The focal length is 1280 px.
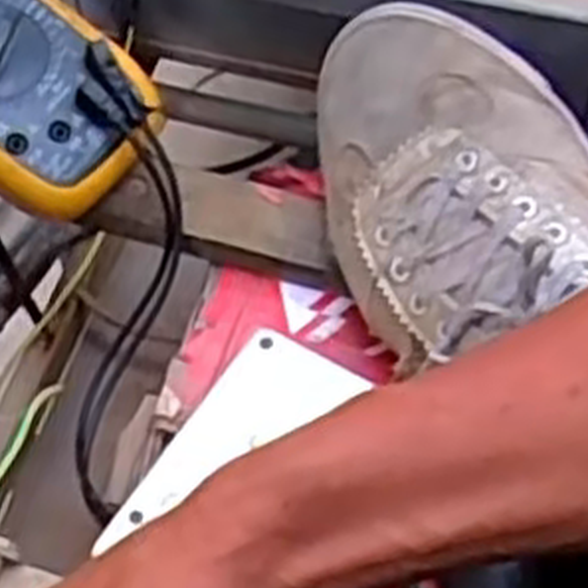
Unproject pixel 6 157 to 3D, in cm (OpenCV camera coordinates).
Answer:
(-11.8, -5.6, 51.9)

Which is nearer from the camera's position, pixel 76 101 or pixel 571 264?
pixel 571 264

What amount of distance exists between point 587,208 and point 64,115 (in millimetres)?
214

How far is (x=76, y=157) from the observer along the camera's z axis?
526 millimetres

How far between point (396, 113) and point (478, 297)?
8.6 cm

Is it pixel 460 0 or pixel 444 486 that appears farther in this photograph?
pixel 460 0

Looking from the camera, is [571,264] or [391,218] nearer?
[571,264]

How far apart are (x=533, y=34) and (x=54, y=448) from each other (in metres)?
0.357

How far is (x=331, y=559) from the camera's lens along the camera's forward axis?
0.355 metres

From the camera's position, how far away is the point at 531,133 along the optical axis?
1.596 feet

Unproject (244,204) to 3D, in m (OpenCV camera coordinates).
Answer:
(-0.021, -0.039, 0.550)

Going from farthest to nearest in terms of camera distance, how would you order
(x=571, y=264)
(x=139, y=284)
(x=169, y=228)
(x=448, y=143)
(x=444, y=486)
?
(x=139, y=284)
(x=169, y=228)
(x=448, y=143)
(x=571, y=264)
(x=444, y=486)

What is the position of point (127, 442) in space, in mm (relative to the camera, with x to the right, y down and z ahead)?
(-68, 61, 522)

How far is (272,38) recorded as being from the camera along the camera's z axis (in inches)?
30.00

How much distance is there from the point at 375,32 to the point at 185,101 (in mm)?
285

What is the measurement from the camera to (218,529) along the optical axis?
1.152 ft

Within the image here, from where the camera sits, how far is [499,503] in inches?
13.47

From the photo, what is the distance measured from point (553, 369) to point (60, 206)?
0.836ft

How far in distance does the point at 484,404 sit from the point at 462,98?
0.185 metres

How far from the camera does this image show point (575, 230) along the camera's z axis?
455 millimetres

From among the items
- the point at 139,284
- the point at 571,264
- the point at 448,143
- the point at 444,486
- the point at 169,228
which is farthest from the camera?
the point at 139,284

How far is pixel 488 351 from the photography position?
35.7 cm

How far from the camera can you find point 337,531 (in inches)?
13.89
